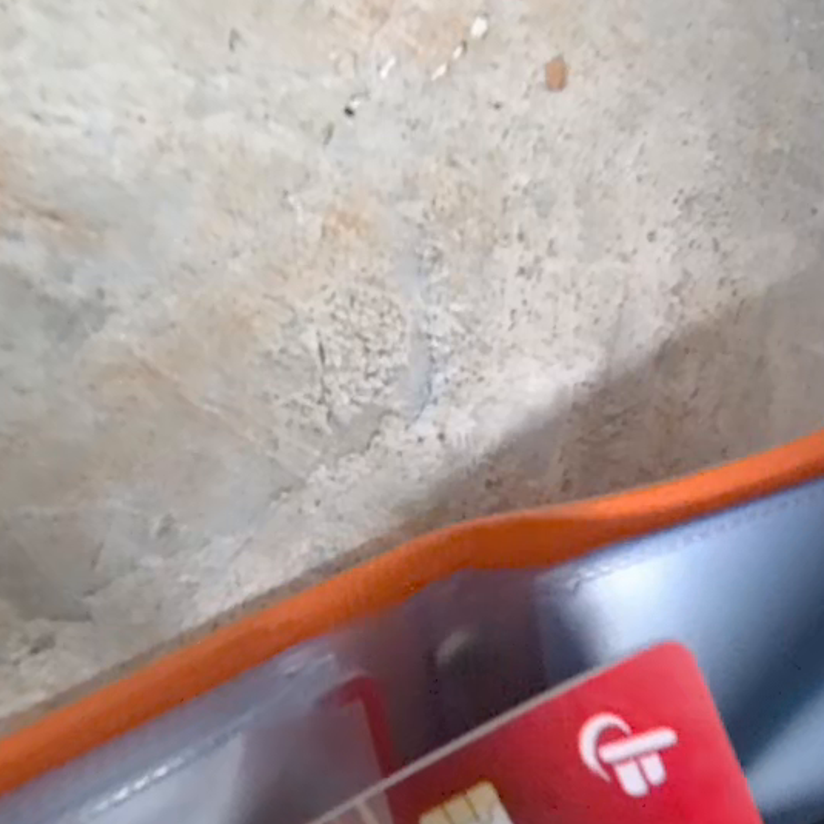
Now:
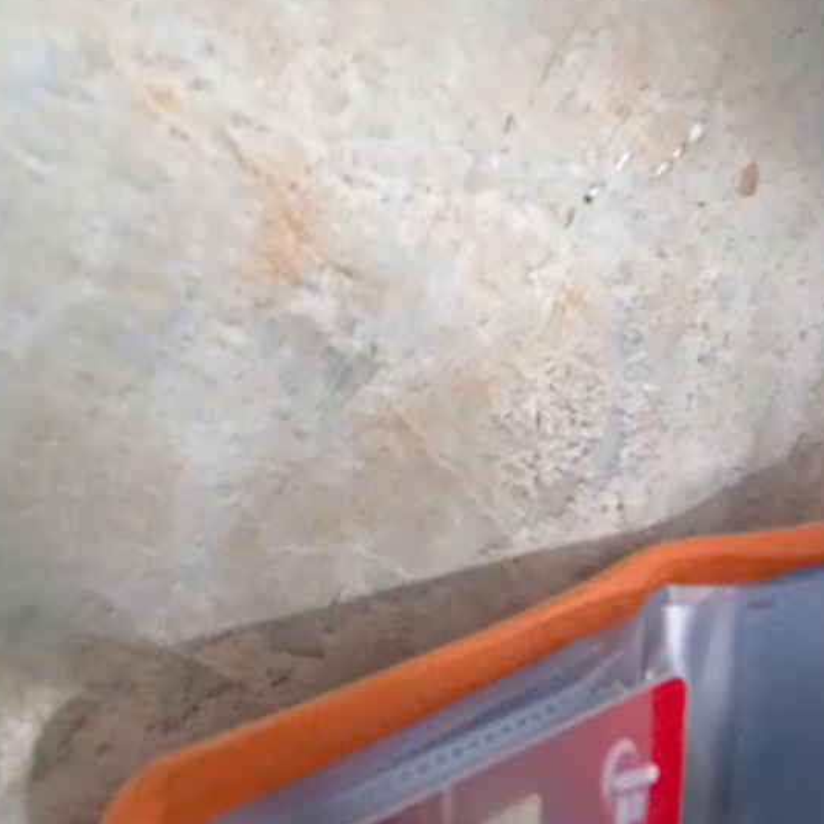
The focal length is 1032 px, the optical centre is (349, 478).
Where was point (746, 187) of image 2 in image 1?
[553, 81]
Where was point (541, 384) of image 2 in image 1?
[319, 314]
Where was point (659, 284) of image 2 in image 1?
[456, 195]
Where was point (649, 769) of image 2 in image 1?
moved
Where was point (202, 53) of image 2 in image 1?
out of view
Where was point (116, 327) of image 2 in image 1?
out of view
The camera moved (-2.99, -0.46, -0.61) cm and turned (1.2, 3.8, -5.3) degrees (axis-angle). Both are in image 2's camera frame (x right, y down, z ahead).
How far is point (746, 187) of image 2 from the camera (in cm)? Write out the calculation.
In image 1: (553, 81)
Lens distortion: small, but non-square pixels can throw off triangulation
Depth by eye ≈ 12.8 cm
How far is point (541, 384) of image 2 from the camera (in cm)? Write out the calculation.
In image 1: (319, 314)
Lens distortion: small, but non-square pixels can throw off triangulation
Depth by eye ≈ 11.3 cm
